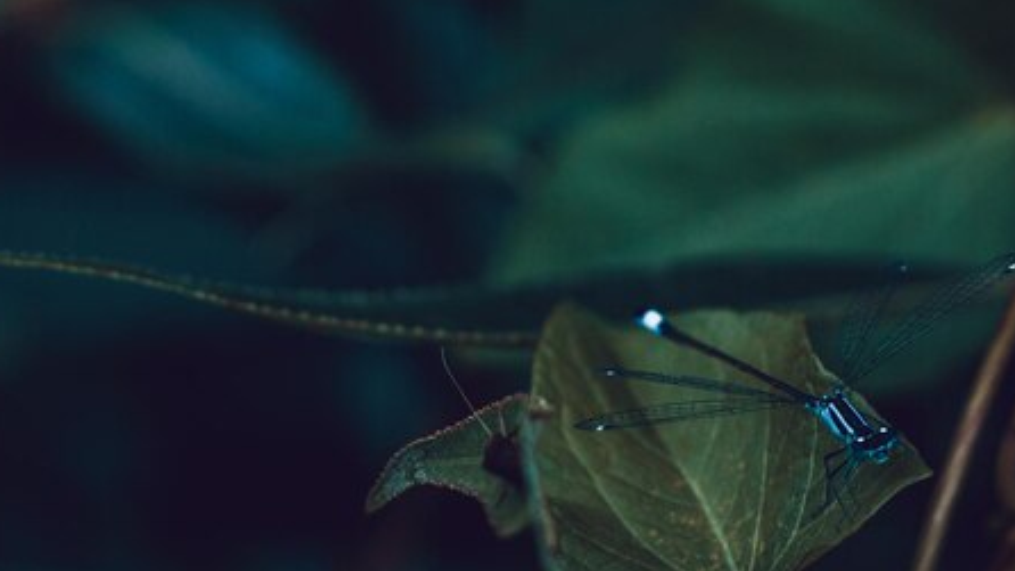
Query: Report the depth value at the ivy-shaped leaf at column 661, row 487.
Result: 19.9 cm
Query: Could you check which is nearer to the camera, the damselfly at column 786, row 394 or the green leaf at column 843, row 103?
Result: the damselfly
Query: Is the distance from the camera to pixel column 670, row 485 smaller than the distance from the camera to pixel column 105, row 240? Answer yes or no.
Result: yes
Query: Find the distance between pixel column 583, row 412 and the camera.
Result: 19.7 cm
